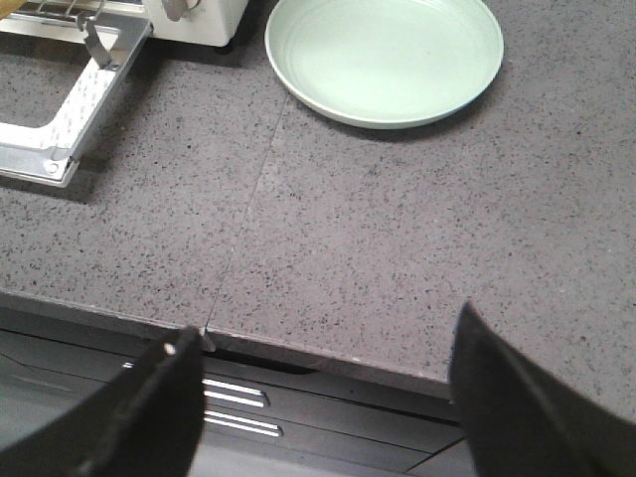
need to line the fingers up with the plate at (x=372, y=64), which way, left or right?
Hmm, right.
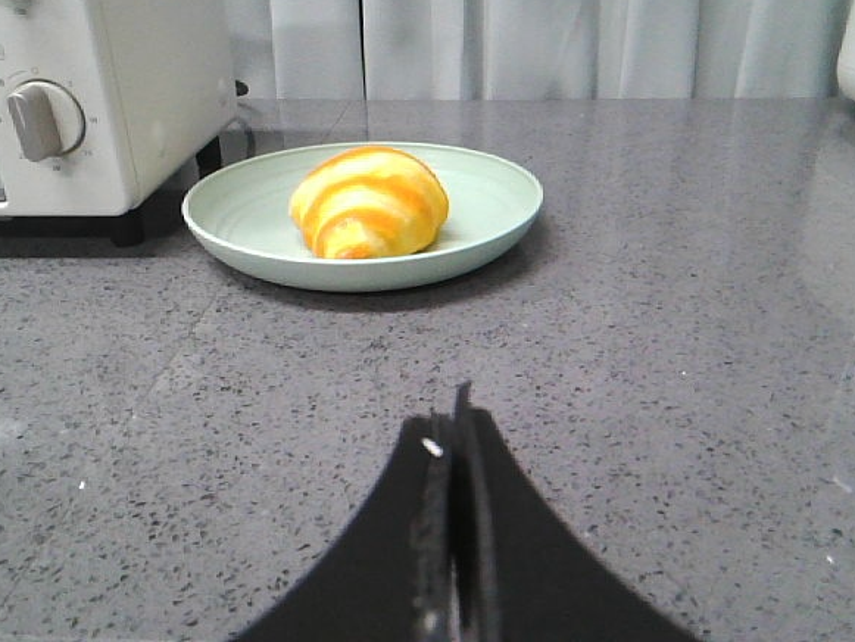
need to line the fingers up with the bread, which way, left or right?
Hmm, left.
